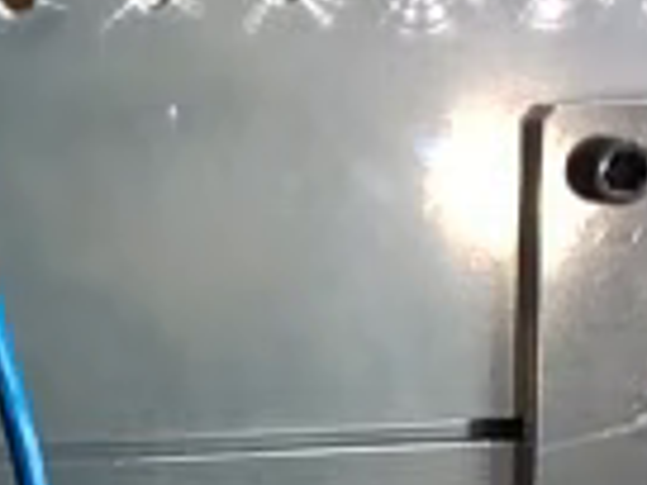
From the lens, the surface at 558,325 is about 9 in away.
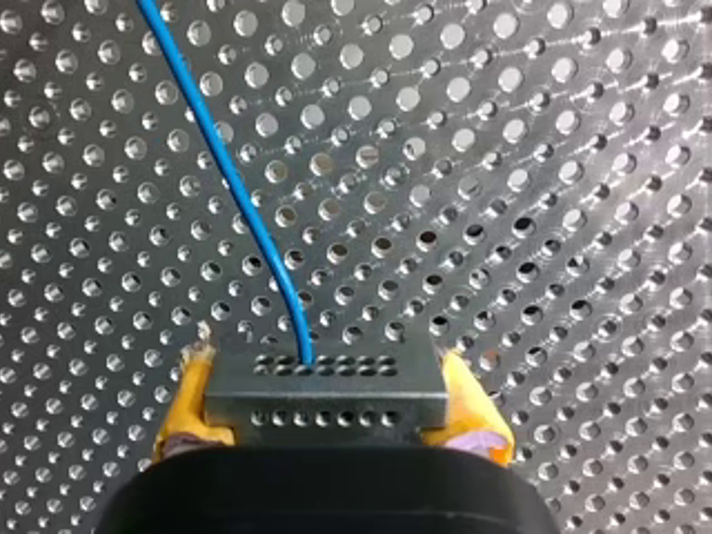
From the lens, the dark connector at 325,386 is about 4 in away.
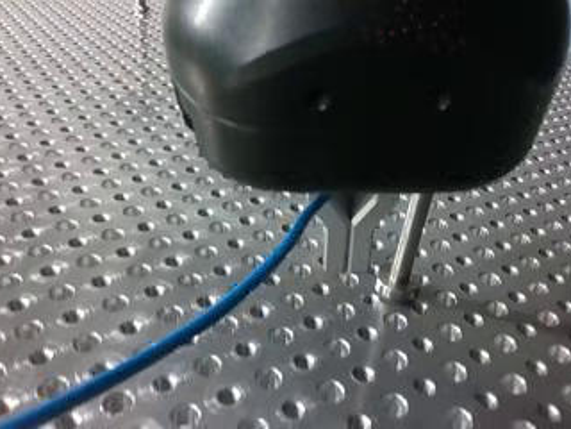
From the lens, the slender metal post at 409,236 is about 8 in away.
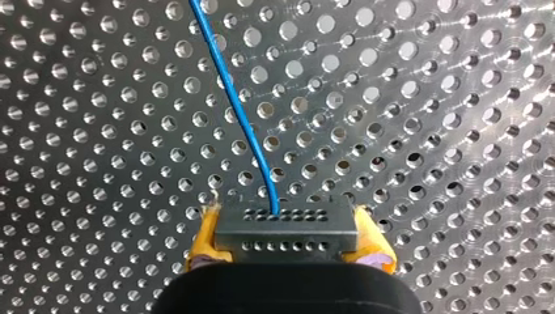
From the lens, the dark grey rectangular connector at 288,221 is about 5 in away.
